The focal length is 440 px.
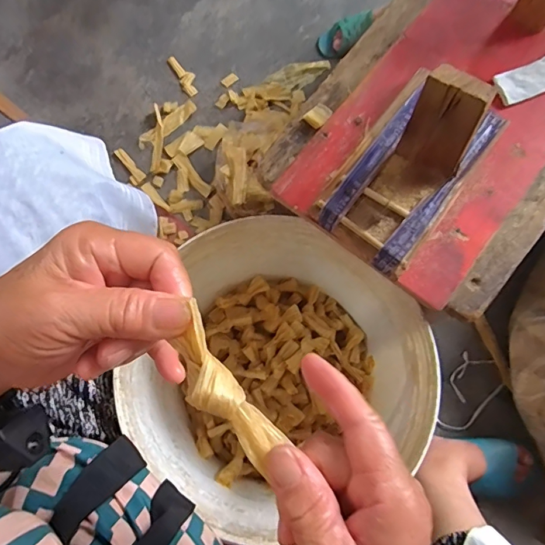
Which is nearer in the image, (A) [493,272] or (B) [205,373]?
(B) [205,373]

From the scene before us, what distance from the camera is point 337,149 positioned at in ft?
1.229

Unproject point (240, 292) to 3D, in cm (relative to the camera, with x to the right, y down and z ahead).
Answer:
(-4.4, 2.7, 60.9)

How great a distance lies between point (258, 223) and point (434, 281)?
181 mm

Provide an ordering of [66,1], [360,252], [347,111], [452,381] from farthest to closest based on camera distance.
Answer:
[66,1] > [452,381] > [347,111] > [360,252]

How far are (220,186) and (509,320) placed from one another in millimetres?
548

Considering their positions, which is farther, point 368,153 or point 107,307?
point 368,153

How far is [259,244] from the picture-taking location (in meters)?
0.505

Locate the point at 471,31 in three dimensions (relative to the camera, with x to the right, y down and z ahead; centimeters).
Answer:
(18.2, -22.1, 40.0)

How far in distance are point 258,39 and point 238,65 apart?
73mm

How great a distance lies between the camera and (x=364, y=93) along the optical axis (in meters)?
0.387

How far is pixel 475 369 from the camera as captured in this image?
2.509 ft

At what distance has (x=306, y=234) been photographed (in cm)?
46.3

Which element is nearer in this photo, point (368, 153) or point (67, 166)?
point (368, 153)

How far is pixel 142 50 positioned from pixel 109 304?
93.2 cm

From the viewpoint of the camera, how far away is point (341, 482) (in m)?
0.202

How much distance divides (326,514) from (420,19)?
41.6 cm

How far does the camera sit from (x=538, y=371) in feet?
2.117

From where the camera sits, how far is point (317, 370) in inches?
8.55

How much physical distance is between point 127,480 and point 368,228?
261 millimetres

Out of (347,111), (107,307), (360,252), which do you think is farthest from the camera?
(347,111)

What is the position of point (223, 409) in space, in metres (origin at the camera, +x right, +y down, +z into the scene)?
(-0.022, 0.062, 0.199)

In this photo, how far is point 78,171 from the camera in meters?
0.444
